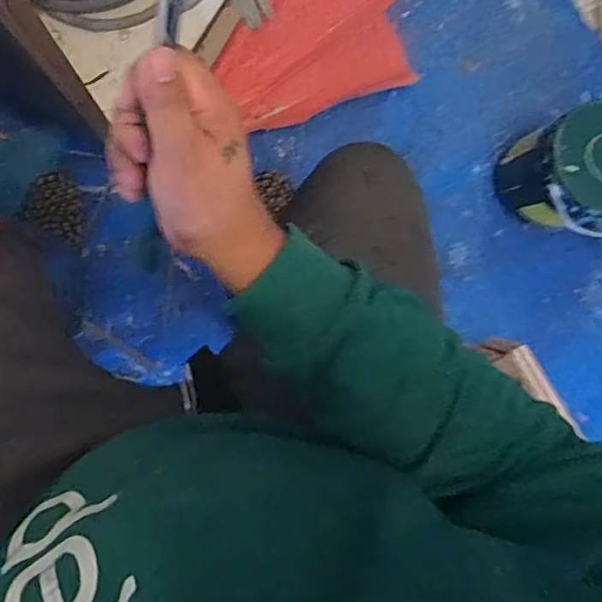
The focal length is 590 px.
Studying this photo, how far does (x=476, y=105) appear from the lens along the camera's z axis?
108.3cm

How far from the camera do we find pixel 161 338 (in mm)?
1033

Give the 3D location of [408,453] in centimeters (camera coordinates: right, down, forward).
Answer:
(5.4, 7.8, 35.2)

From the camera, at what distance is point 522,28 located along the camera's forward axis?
1.092 m

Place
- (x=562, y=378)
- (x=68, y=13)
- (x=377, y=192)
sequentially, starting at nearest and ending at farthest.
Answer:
1. (x=377, y=192)
2. (x=68, y=13)
3. (x=562, y=378)

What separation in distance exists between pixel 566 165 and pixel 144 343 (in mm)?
716

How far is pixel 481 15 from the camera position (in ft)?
3.582

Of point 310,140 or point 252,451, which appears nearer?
point 252,451

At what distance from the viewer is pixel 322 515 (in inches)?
12.63

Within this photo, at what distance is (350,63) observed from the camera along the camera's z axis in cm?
104.6

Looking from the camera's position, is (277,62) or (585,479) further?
(277,62)

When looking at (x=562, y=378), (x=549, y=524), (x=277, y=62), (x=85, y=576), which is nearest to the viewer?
(x=85, y=576)

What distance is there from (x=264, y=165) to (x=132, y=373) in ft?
1.412

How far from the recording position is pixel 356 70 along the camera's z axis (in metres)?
1.046

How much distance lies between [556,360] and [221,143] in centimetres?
98.9

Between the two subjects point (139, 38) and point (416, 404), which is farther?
point (139, 38)

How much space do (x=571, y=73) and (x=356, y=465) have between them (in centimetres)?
101.3

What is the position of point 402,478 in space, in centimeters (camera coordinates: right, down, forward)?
(4.9, 8.9, 34.7)

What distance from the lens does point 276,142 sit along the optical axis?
1040 mm

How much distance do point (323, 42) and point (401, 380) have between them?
85.5 centimetres

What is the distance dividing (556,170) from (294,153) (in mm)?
408

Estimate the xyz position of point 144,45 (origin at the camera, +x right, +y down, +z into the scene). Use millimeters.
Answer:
(-264, -433, 925)

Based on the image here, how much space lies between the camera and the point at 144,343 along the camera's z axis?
40.65 inches
